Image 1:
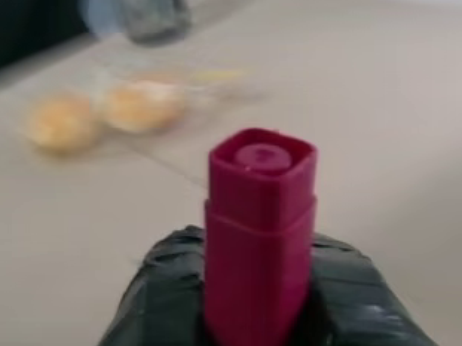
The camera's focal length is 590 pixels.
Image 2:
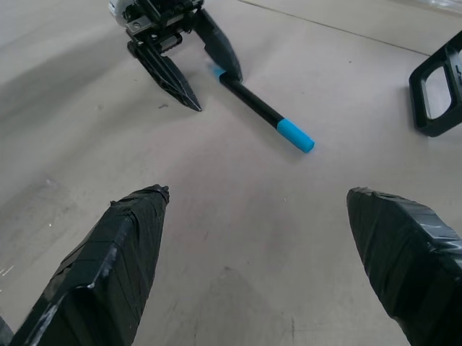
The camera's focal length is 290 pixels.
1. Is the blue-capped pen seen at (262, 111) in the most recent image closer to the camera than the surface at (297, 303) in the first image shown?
no
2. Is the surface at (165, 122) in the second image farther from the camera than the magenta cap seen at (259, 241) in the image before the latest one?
yes
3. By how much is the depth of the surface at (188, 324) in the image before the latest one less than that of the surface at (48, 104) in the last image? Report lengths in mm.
181 millimetres
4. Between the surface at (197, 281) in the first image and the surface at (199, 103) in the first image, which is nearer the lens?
the surface at (197, 281) in the first image
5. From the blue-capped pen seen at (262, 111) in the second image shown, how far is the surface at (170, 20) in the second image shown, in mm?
111 millimetres
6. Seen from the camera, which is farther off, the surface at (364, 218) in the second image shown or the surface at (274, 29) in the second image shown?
the surface at (274, 29) in the second image shown
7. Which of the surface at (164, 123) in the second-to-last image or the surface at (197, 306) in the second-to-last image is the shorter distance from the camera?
the surface at (197, 306) in the second-to-last image
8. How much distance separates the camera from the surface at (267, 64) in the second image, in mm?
263 millimetres
